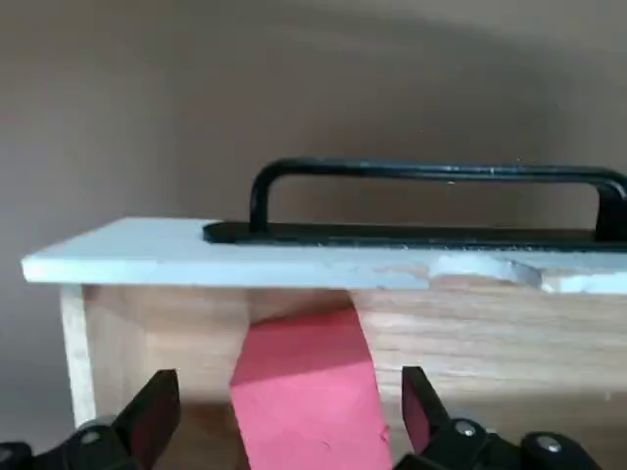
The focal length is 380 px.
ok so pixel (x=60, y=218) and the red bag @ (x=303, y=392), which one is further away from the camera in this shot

pixel (x=60, y=218)

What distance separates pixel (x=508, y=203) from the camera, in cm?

30.5

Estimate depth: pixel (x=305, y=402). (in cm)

14.4

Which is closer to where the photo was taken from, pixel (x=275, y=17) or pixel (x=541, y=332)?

pixel (x=541, y=332)

